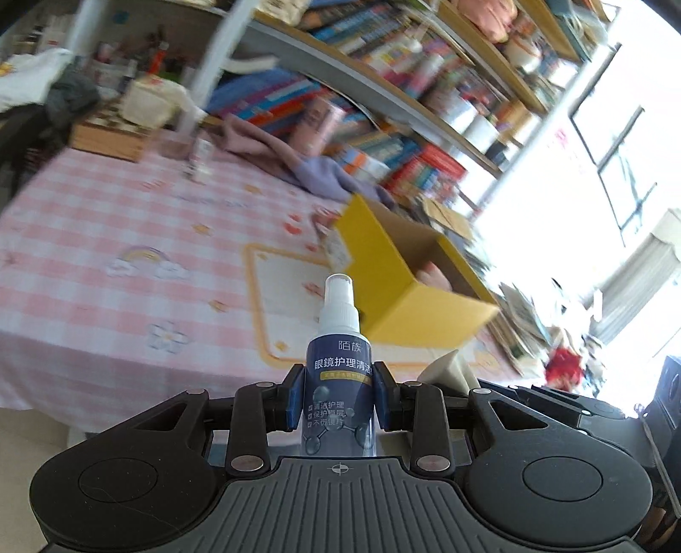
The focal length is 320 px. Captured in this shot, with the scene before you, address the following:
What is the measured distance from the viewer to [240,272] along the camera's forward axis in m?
0.40

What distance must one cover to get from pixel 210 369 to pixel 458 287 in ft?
1.55

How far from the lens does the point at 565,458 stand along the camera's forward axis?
5.1 cm

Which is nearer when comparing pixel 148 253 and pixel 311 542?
pixel 311 542

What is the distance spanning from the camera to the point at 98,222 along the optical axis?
1.009 ft

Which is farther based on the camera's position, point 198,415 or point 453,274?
point 453,274

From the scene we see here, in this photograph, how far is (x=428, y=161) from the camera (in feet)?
3.17

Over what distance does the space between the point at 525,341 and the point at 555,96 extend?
32.91 inches

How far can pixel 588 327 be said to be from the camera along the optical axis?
2623mm

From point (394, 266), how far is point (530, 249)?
1.82 metres

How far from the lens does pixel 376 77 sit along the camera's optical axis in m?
0.66

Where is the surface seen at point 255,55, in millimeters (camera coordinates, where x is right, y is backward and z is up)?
(-209, -586, 573)

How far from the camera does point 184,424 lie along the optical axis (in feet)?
0.23

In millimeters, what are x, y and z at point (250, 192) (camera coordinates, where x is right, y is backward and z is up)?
(-175, -570, 195)

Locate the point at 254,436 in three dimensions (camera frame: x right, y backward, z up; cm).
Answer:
(-2.1, -7.0, -3.5)

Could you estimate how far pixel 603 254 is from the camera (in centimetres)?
219.8

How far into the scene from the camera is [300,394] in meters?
0.12

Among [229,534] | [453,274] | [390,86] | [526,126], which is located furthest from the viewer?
[526,126]

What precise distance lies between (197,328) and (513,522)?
0.32 meters

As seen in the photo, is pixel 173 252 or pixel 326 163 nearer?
pixel 173 252

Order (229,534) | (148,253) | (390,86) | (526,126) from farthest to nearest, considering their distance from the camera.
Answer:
(526,126) > (390,86) > (148,253) > (229,534)

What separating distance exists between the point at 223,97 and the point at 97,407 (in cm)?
73.5

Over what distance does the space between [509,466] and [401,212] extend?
95.4cm
